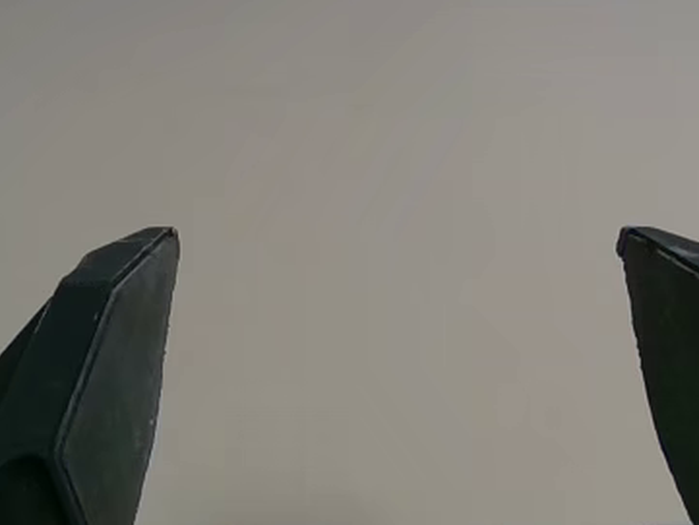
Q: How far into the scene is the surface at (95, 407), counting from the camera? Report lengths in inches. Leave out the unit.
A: 3.3
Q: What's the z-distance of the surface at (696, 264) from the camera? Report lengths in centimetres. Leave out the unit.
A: 10.6
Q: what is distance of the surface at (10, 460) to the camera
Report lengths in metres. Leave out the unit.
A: 0.072
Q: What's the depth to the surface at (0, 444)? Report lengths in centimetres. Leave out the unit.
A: 7.3
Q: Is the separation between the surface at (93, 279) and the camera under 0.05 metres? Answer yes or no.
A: No
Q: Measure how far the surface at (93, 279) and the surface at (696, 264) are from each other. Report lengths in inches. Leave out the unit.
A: 3.2
